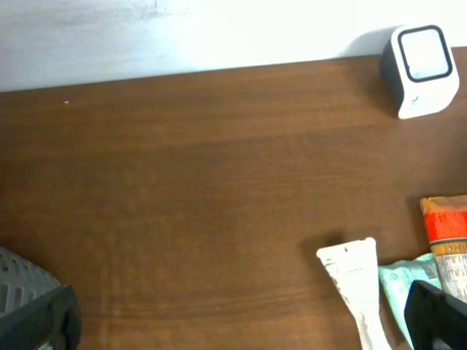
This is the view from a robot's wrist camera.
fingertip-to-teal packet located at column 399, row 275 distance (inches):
16
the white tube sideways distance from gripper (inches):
right 5
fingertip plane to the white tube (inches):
11
